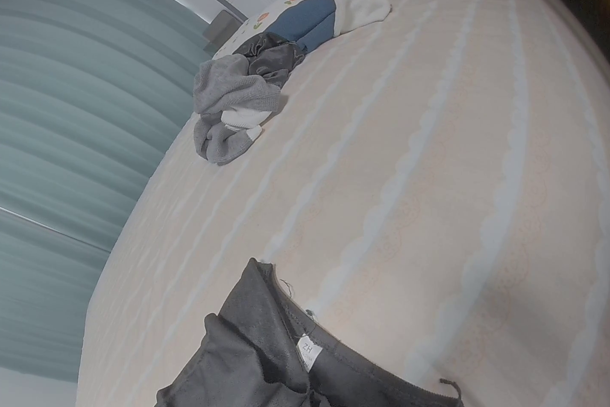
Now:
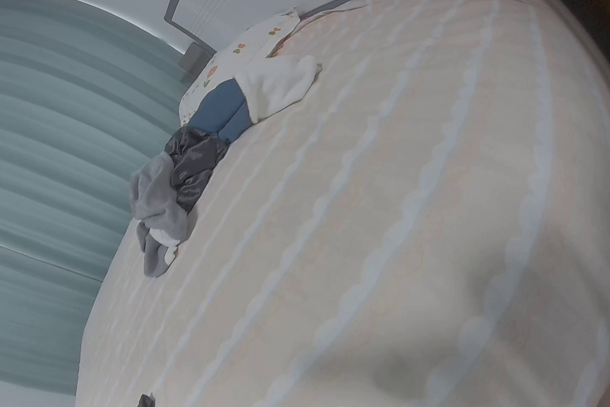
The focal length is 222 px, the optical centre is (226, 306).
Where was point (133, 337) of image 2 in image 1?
[194, 235]
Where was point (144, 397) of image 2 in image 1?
[254, 263]
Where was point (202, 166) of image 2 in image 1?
[280, 65]
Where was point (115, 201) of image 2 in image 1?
[131, 163]
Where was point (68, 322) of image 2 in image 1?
[72, 299]
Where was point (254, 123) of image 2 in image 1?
[336, 35]
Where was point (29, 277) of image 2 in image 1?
[33, 246]
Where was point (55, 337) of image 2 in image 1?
[57, 316]
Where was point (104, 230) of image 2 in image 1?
[118, 196]
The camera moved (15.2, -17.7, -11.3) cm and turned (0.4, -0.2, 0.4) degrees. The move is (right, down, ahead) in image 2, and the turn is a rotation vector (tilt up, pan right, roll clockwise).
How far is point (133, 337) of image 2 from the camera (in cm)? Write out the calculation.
Match in image 1: (194, 235)
Lens distortion: small
Corrected for the turn = (194, 235) rotated by (-0.4, 0.2, -0.4) degrees = (194, 237)
Parallax in y = 237 - 337 = -100 px
Pixels from centre = 237 - 306 = -69 px
Depth = (focal length * move down - pixels from centre * move ahead) / parallax = (222 * (-17.7) - (-69) * (-11.3)) / (-100) = (-3929.4 - 779.7) / (-100) = -4709.1 / (-100) = 47.1 cm
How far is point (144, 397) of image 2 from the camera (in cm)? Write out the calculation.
Match in image 1: (254, 263)
Lens distortion: too large to triangulate
Estimated depth ~ 31.3 cm
